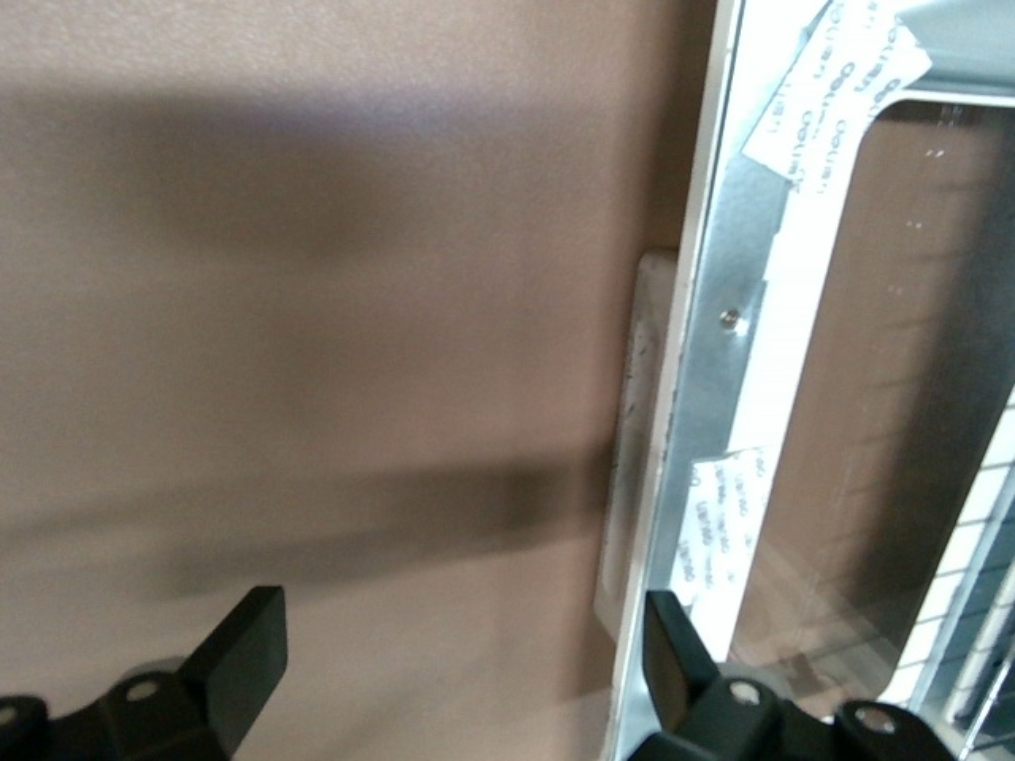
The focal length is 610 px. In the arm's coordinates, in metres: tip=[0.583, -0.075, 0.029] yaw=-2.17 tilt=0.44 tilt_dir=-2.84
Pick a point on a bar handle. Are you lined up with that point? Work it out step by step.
Bar handle: pixel (635, 443)
Spot straight below the gripper: (442, 516)
Error right in the picture ≈ 0.062 m
Error up in the picture ≈ 0.016 m
Picture right, in the arm's axes = (cos(yaw), sin(yaw)) = (cos(-2.17), sin(-2.17)) = (-0.564, -0.826)
Picture up, in the arm's axes = (-sin(yaw), cos(yaw)) = (0.826, -0.564)
Move = error right × picture right + error up × picture up = 0.062 × (-0.564, -0.826) + 0.016 × (0.826, -0.564) = (-0.022, -0.060) m
New position = tip + move = (0.583, -0.075) + (-0.022, -0.060) = (0.561, -0.135) m
Distance to move = √((-0.022)² + (-0.060)²) = 0.064 m
Lined up (within 0.02 m)? 0.064 ≥ 0.02, so no
